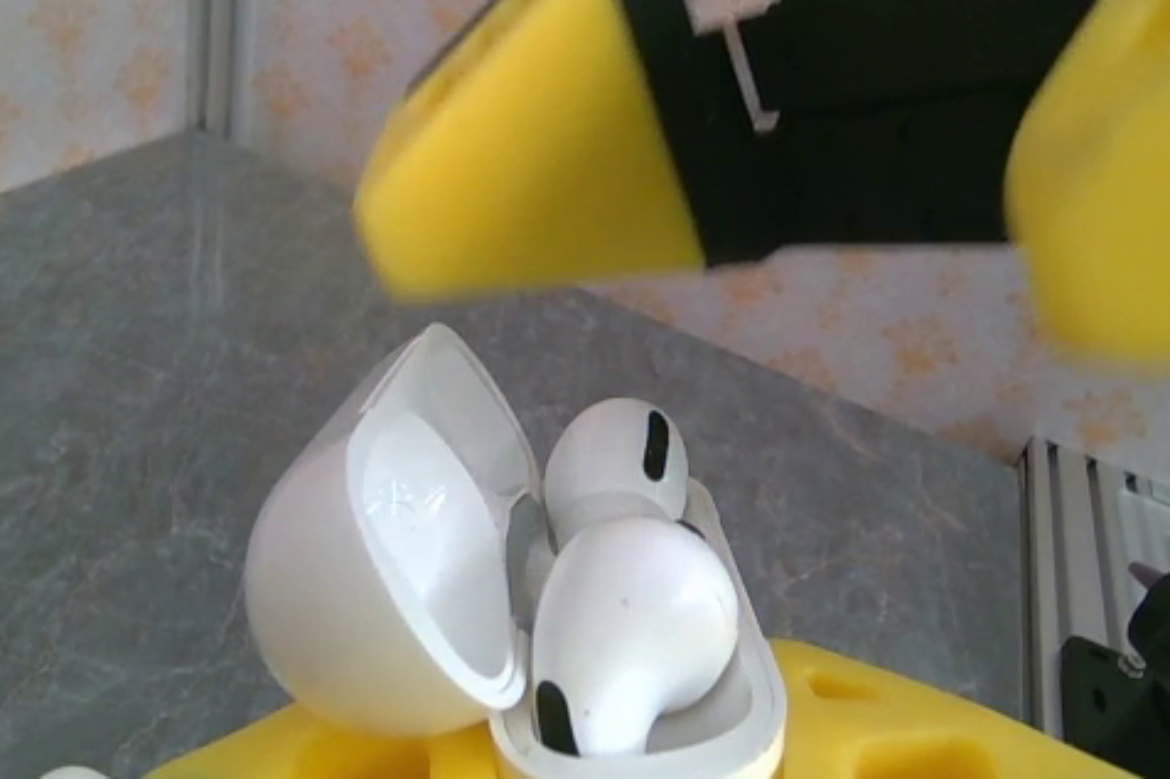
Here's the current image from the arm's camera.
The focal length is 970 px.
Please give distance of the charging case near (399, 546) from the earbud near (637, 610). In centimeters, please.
1.7 centimeters
